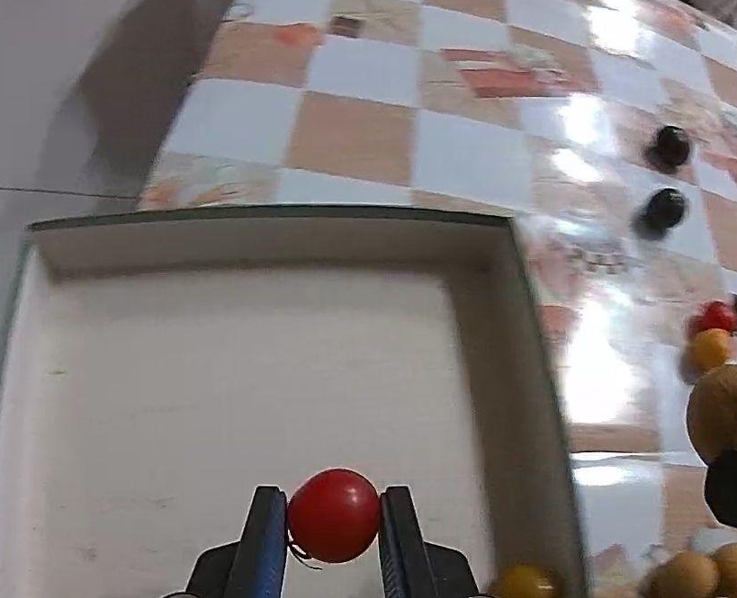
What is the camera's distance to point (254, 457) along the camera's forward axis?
199mm

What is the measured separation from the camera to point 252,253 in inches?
9.36

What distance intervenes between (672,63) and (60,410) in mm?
501

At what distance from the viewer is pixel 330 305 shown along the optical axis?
0.24m

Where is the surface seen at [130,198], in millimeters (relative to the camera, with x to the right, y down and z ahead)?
(-429, -192, 936)

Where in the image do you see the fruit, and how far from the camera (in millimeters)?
(732, 417), 107 millimeters

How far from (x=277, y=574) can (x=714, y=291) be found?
0.30 metres

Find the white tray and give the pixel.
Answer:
(238, 321)

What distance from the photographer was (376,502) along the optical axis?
0.11 metres

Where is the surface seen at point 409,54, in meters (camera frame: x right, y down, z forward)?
(0.028, -0.159, 0.335)

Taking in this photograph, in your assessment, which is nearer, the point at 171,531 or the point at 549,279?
the point at 171,531

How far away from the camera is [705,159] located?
1.116 ft

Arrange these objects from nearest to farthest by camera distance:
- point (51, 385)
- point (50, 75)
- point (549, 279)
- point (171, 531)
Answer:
point (171, 531) → point (51, 385) → point (549, 279) → point (50, 75)

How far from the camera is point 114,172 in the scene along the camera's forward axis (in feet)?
3.16

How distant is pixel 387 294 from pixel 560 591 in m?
0.14

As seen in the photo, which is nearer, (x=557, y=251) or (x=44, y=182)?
(x=557, y=251)

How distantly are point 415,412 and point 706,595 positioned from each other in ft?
0.50

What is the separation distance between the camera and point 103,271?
0.749ft

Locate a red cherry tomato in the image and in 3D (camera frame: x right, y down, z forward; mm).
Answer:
(334,513), at (-7, 44, 108)

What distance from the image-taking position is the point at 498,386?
9.03 inches
